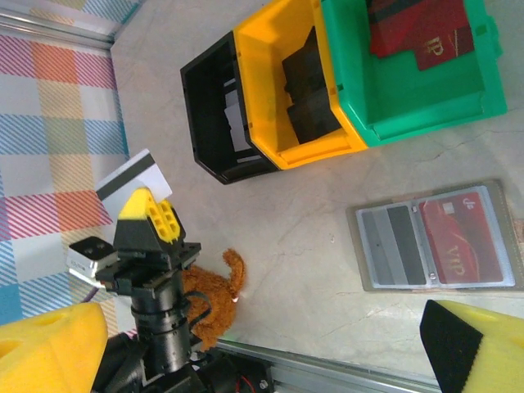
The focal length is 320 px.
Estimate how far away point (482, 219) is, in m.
0.298
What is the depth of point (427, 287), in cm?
33.6
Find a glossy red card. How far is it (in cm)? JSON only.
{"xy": [463, 237], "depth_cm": 30.9}
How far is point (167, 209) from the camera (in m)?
0.344
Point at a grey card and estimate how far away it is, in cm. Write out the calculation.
Location: (400, 244)
Endpoints: (381, 207), (400, 285)
Size in pixels = √((400 − 381)² + (285 − 207)²) = 80 px
Real size ≈ 8.9 cm
Distance = focal length × real size / size in pixels = 320 × 8.9 / 80 = 35.6 cm
